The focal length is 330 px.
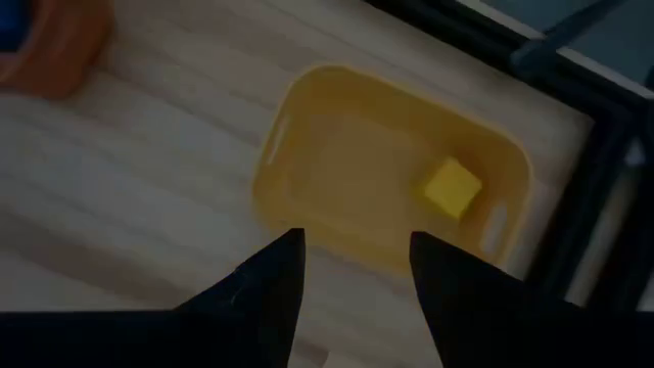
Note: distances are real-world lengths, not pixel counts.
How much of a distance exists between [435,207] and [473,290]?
166 mm

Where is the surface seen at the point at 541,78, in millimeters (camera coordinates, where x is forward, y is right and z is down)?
(245, 156, -79)

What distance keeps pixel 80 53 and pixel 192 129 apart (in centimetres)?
8.1

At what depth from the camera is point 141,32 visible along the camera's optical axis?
24.0cm

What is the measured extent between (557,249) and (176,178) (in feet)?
0.945

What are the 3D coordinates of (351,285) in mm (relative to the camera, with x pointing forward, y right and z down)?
(251, 16, 75)

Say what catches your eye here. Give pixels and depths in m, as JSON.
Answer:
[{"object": "yellow bin", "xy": [388, 184], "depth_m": 0.249}]

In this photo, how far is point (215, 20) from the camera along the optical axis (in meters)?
0.243

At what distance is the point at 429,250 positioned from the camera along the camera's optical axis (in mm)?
90

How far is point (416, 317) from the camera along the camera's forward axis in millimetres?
255

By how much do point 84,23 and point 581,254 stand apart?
1.231 ft

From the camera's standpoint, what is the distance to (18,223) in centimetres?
23.6

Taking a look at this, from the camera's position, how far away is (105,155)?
23.9cm

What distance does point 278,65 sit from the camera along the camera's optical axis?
24.7 centimetres

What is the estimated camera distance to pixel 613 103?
9.75 inches

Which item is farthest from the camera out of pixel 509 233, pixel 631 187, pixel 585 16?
pixel 631 187

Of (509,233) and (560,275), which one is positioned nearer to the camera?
(509,233)

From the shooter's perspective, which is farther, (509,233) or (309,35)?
(309,35)
